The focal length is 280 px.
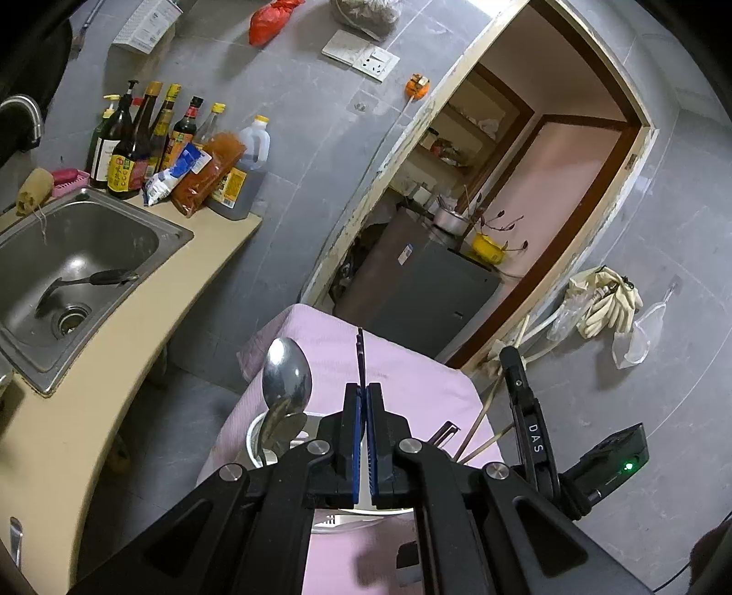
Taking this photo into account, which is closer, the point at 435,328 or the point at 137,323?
the point at 137,323

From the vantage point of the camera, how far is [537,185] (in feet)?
4.16

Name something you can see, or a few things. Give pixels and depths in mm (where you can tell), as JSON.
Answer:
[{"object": "steel sink", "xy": [68, 256]}, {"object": "pink cloth", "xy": [411, 366], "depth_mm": 537}, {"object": "doorway", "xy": [503, 182], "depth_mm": 1587}, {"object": "steel spoon", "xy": [287, 382]}, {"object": "thin dark utensil", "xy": [361, 354]}, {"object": "white utensil holder", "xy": [251, 439]}]

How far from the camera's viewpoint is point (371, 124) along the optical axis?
0.56 metres

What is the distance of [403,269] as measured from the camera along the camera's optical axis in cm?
123.8

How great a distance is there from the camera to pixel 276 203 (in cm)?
66.7

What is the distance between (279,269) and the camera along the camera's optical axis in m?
0.78

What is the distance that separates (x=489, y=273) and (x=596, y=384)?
2.479ft

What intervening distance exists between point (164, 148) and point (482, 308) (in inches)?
58.84

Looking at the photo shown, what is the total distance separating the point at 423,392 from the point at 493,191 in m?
1.73

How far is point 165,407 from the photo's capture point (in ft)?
2.77

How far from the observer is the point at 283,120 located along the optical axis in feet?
1.77

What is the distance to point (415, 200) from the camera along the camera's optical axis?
5.951ft

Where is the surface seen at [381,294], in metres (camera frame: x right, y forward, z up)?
(0.096, 1.359, 0.116)

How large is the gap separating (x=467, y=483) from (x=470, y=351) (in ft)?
3.73

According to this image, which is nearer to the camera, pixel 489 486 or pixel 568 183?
pixel 489 486

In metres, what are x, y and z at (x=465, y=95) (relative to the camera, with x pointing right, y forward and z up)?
(0.756, 1.453, 1.616)
